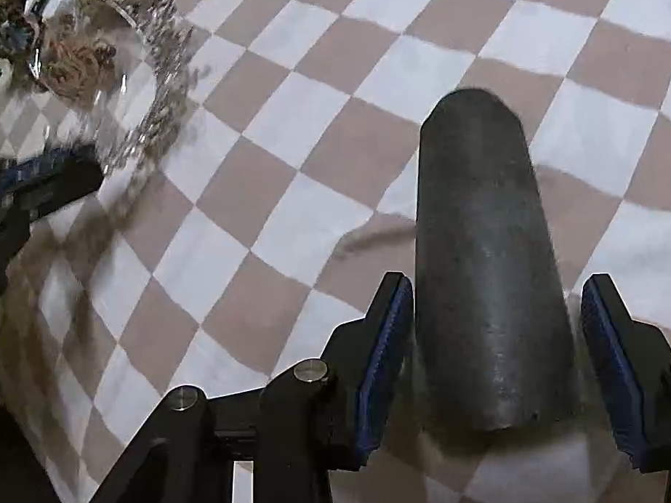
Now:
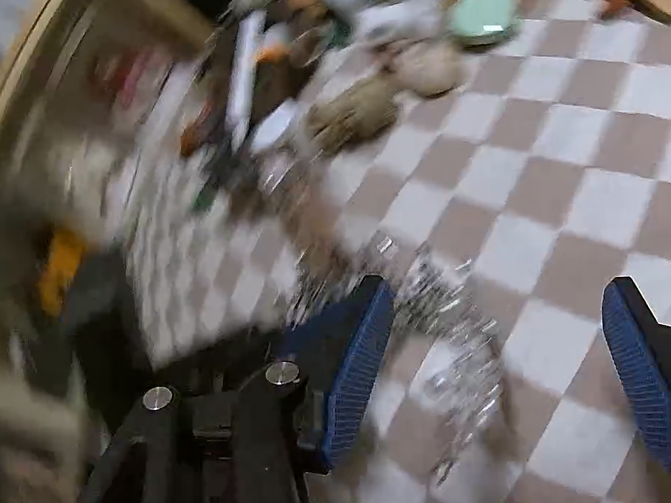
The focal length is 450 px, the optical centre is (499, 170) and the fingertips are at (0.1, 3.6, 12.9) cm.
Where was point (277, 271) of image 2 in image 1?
[24, 147]
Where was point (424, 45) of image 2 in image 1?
out of view
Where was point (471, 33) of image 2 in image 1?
out of view
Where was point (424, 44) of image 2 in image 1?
out of view
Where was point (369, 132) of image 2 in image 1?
[127, 11]
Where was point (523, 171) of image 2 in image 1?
[233, 67]
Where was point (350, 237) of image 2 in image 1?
[84, 119]
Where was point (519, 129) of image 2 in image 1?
[250, 23]
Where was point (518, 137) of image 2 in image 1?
[245, 31]
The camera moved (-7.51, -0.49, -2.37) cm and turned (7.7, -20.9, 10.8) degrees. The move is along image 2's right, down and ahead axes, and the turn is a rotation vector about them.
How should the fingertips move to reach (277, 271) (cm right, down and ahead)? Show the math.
In image 1: (24, 147)
Lens distortion: too large to triangulate
Depth by eye ≈ 30.5 cm
Right of the camera ≈ -16.8 cm
Down from the camera ≈ 7.6 cm
From the fingertips = (right, down, depth) - fingertips = (-16.8, 7.6, 30.5) - (0.1, 3.6, 12.9) = (-16.9, 4.0, 17.6) cm
Is that point where the fingertips would close? no
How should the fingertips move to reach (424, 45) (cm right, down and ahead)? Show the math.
In image 1: out of view, so can't triangulate
Depth by eye ≈ 33.9 cm
Right of the camera ≈ -5.8 cm
Down from the camera ≈ -9.8 cm
From the fingertips = (right, down, depth) - fingertips = (-5.8, -9.8, 33.9) - (0.1, 3.6, 12.9) = (-5.9, -13.4, 21.0) cm
Is that point where the fingertips would close? no
